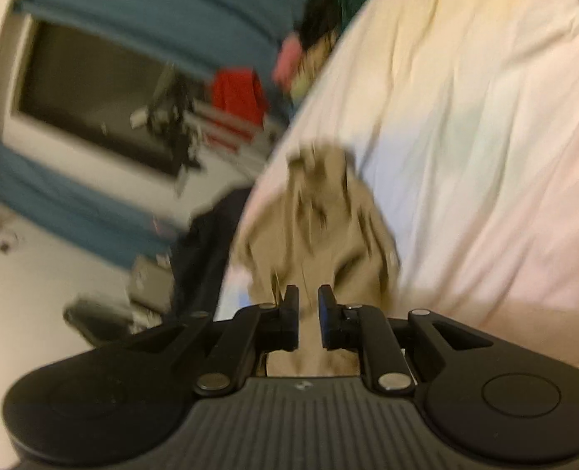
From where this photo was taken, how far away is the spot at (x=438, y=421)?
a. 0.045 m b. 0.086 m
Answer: a. 0.045 m
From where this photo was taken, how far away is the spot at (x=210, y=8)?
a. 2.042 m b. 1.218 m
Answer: b. 1.218 m
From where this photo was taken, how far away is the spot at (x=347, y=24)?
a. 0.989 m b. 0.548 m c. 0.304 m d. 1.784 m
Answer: a. 0.989 m
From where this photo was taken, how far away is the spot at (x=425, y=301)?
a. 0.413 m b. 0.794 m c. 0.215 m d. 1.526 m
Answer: c. 0.215 m
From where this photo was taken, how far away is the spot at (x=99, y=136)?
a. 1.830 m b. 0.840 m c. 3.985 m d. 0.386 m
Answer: a. 1.830 m
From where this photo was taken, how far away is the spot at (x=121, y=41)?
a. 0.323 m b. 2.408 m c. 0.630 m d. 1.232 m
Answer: d. 1.232 m
